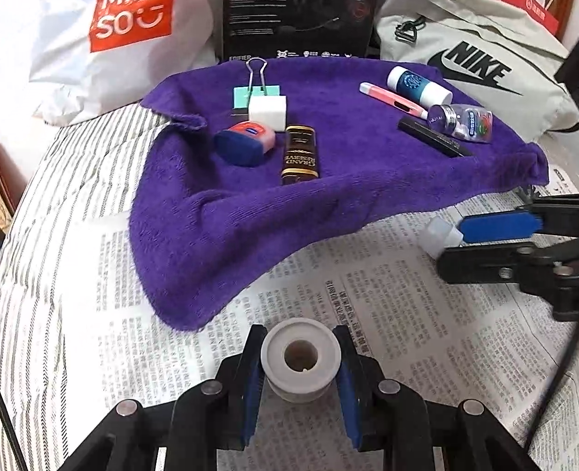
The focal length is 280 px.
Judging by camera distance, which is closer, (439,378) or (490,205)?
(439,378)

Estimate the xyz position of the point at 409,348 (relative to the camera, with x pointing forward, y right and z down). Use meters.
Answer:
(0.121, 0.059, 0.054)

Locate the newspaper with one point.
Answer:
(395, 334)

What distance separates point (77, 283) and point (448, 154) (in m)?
0.300

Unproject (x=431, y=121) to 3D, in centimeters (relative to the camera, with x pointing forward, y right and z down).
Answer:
(24.4, 14.1, -11.8)

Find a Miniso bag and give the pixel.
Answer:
[127, 20]

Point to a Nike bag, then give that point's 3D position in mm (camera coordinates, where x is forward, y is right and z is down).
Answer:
(474, 62), at (276, 250, -250)

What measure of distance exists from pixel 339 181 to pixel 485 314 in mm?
116

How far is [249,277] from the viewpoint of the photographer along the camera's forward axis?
13.9 cm

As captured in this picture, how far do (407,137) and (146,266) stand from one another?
233 millimetres

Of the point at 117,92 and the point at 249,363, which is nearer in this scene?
the point at 249,363

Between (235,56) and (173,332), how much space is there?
34.6cm

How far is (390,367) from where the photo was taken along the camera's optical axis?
0.378 ft

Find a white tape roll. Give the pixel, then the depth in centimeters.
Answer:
(300, 357), 10.0 centimeters

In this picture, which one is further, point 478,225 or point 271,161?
point 271,161

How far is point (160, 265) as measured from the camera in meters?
0.109

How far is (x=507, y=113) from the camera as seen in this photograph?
292 millimetres

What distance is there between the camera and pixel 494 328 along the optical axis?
127mm

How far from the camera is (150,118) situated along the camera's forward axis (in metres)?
0.245

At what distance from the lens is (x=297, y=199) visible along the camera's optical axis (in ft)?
0.428

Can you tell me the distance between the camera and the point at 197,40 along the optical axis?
266mm
